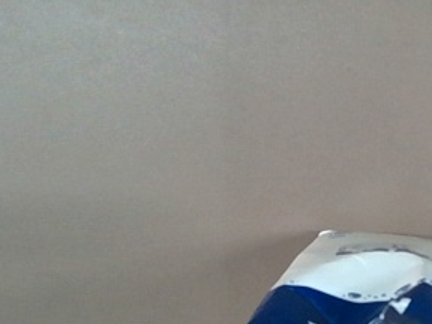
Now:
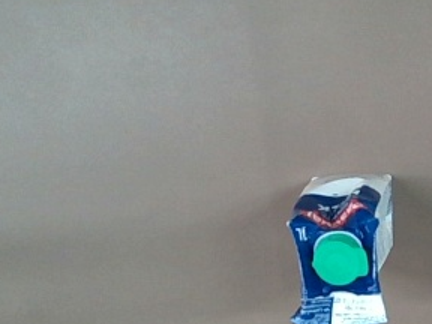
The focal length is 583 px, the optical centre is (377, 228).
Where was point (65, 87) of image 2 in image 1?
out of view
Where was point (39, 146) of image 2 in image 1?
out of view
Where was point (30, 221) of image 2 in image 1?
out of view
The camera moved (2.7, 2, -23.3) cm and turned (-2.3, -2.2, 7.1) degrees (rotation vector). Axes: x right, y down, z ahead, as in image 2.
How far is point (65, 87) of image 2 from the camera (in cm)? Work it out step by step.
Match in image 1: out of view, so can't triangulate
Estimated depth ≈ 53.4 cm
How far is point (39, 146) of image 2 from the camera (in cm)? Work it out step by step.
Match in image 1: out of view, so can't triangulate
Estimated depth ≈ 54.8 cm
